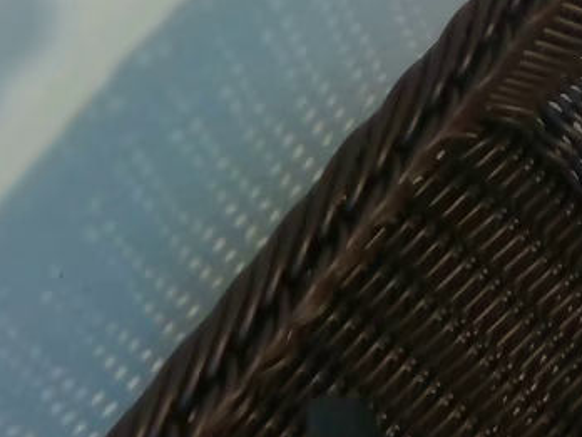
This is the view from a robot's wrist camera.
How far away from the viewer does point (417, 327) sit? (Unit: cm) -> 32.0 centimeters
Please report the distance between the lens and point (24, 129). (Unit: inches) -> 11.5 inches
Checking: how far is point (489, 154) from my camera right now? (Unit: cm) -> 33.3 centimeters
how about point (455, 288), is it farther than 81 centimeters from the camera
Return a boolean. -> false
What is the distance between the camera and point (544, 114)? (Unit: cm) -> 32.9 centimeters
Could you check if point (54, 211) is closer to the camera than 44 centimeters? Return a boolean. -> true
